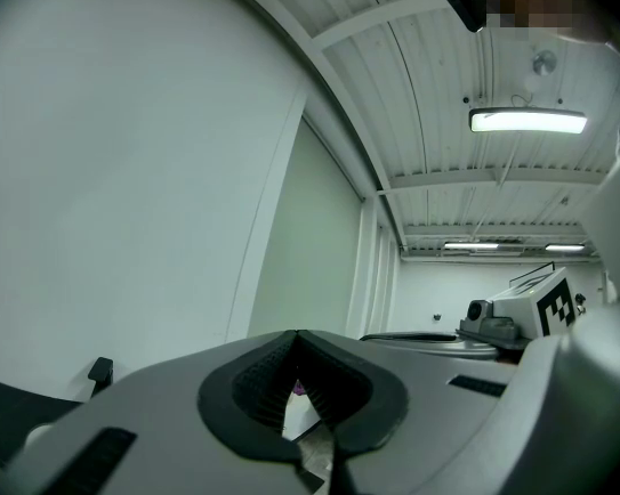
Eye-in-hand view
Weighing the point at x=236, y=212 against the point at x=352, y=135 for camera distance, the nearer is the point at x=236, y=212.
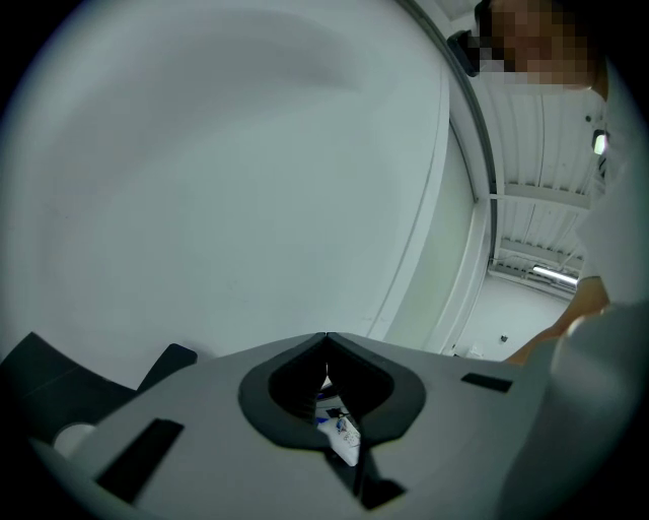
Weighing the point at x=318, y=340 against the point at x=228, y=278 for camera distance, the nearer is the point at x=318, y=340.
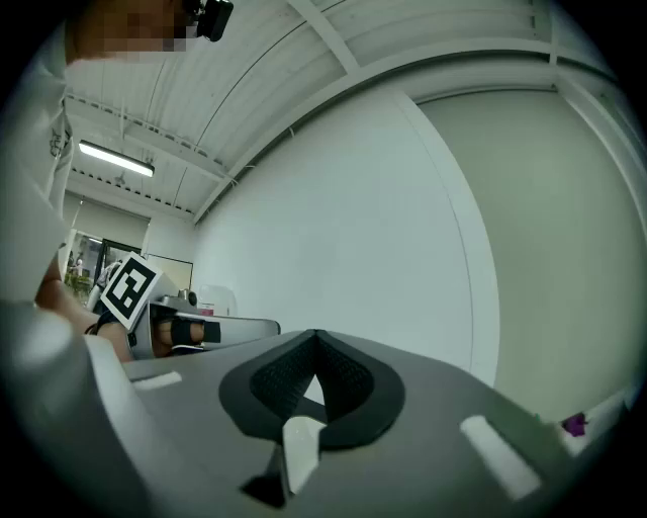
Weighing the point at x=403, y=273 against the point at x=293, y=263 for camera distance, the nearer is the point at x=403, y=273.
